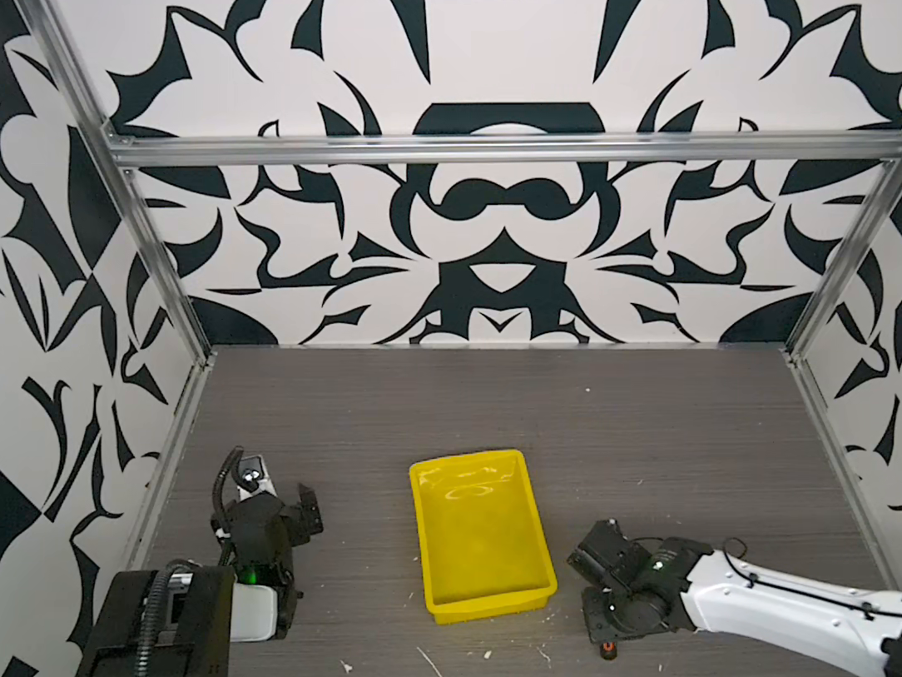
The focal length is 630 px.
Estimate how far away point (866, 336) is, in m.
1.075
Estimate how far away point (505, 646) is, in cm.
87.2
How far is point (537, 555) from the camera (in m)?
0.892
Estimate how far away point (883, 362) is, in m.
1.037
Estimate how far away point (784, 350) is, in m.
1.267
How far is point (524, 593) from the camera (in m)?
0.851
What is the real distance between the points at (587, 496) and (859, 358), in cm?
54.2
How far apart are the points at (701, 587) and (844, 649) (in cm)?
12.3
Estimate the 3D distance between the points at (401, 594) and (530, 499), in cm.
23.5
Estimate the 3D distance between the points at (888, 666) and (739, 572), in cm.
14.6
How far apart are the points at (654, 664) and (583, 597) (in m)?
0.170
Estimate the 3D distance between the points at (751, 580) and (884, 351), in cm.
68.4
